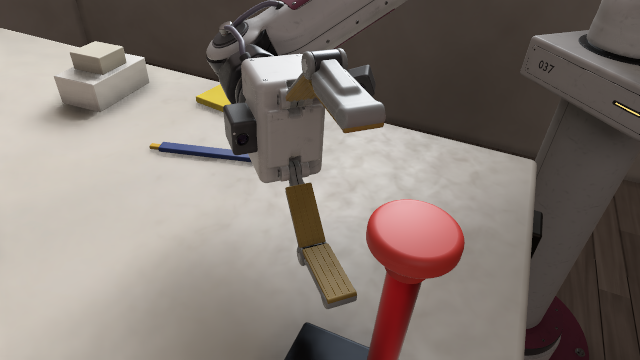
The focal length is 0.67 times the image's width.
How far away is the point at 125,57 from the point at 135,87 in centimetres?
5.4

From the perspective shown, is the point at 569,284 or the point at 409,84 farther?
the point at 409,84

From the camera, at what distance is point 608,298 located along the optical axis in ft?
4.756

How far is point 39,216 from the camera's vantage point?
0.522 m

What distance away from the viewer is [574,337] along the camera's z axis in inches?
50.03

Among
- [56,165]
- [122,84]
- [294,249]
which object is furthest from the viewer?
[122,84]

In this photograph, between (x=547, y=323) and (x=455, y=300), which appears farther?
(x=547, y=323)

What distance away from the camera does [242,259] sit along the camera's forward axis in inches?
18.97

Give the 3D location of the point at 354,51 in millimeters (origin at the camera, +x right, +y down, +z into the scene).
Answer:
(174, -650, 2204)

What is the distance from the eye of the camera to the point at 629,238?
1.689 m

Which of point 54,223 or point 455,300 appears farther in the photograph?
point 54,223

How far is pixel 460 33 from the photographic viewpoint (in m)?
1.951

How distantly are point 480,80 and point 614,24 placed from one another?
1333 millimetres

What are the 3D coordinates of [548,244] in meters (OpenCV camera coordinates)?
(0.521, 0.147, 0.993)

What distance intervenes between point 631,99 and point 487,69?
1.396m

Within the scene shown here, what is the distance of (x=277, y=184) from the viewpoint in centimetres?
59.2

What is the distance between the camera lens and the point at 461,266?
1.602 feet

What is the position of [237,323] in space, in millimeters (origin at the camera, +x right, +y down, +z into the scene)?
(-79, 137, 417)

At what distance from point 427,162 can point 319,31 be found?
281 mm

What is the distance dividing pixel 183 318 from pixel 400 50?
1.920 meters

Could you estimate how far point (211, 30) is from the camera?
2.488 metres

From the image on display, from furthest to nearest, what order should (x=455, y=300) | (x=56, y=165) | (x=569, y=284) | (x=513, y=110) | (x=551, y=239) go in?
(x=513, y=110) → (x=569, y=284) → (x=551, y=239) → (x=56, y=165) → (x=455, y=300)

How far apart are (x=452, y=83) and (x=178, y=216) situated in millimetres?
1825
